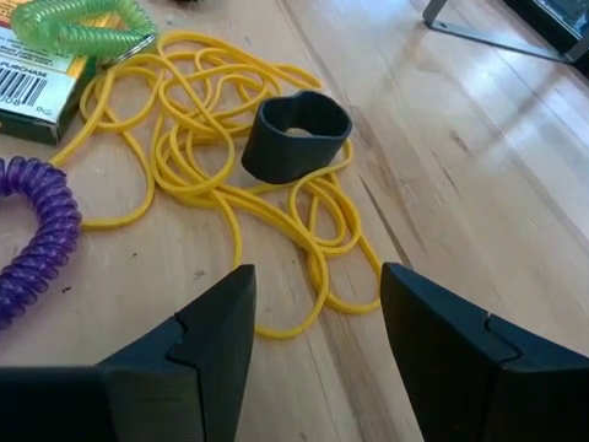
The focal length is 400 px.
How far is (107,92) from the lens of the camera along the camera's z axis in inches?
5.60

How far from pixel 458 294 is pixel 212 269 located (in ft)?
0.316

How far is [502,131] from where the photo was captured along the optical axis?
259 millimetres

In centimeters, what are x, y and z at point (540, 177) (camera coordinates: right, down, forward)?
(14.9, -2.6, 24.2)

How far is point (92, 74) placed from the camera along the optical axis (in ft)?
0.477

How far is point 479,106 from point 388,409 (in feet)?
0.740

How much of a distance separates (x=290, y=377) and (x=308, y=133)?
96mm

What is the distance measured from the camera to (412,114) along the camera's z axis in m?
0.228

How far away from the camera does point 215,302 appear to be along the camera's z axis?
8.1cm

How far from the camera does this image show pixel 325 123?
0.526ft

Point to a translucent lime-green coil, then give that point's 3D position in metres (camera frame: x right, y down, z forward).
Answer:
(85, 26), at (-0.075, -0.069, 0.140)

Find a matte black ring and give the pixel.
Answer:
(295, 133)

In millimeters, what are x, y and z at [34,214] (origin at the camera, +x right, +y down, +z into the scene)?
(-71, -2, 108)

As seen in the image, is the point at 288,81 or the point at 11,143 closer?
the point at 11,143

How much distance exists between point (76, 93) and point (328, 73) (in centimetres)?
13.3

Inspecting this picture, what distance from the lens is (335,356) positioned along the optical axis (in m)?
0.120

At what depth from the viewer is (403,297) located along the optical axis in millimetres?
91

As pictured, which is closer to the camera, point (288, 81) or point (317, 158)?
point (317, 158)

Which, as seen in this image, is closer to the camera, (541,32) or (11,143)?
(11,143)
